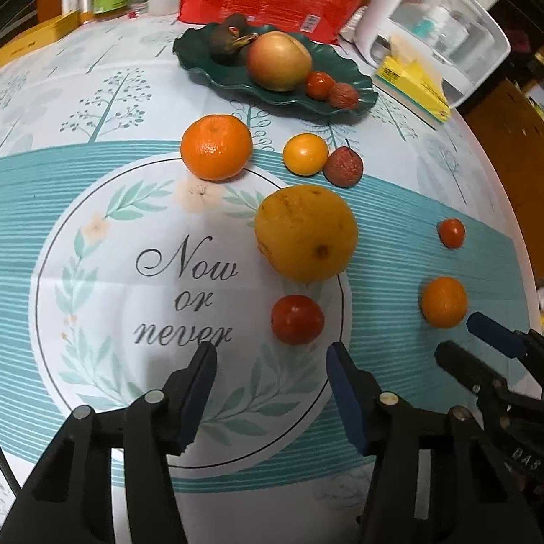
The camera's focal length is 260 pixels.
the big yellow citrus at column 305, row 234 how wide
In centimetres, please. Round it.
Approximately 5cm
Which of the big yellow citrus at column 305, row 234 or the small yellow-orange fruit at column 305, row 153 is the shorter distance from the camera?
The big yellow citrus
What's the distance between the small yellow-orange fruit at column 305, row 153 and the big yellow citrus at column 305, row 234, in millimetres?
Approximately 80mm
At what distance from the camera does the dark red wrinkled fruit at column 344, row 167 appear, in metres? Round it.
Approximately 0.17m
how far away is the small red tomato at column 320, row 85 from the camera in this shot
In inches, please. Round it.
Approximately 8in
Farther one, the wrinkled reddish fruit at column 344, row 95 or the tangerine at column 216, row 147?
The wrinkled reddish fruit
